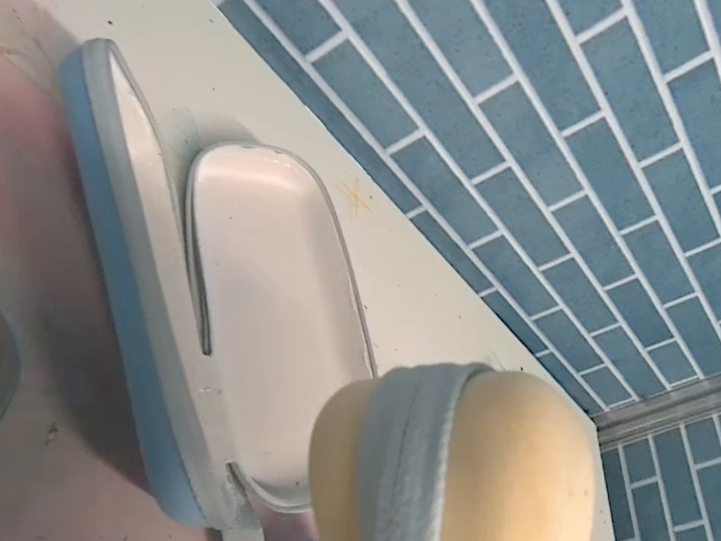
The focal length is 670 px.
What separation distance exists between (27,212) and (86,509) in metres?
0.107

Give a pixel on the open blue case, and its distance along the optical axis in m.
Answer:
(267, 307), 0.364 m

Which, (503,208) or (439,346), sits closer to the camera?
(439,346)

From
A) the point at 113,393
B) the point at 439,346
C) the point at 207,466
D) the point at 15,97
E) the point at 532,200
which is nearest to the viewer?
the point at 207,466

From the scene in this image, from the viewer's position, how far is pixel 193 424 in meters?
0.227

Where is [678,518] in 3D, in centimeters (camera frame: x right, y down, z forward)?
(36.7, 26.8, 70.5)

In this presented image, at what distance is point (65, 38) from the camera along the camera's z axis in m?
0.329

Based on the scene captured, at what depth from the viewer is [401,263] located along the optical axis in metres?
0.510

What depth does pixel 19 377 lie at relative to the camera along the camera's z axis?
0.795ft

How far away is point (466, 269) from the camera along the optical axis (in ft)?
2.032

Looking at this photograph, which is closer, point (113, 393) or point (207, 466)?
point (207, 466)

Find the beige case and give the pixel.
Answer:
[515,513]

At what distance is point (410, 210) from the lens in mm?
570

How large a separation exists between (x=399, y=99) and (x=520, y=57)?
0.091 m

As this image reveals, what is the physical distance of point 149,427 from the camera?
9.04 inches

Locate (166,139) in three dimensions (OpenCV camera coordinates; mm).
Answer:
(-93, -59, 355)

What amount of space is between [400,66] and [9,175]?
27.6 centimetres

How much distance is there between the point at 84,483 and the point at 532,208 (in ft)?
1.362

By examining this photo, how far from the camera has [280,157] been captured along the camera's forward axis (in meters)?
0.398
